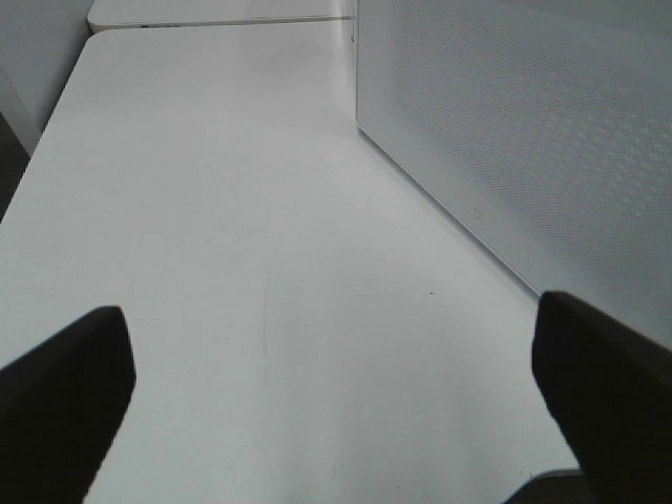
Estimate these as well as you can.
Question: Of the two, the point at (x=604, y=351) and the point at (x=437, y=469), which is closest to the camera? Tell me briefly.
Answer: The point at (x=604, y=351) is the nearer one.

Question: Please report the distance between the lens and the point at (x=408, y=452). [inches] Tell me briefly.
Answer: About 13.6 inches from the camera.

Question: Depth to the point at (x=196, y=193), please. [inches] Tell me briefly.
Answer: Its depth is about 19.7 inches.

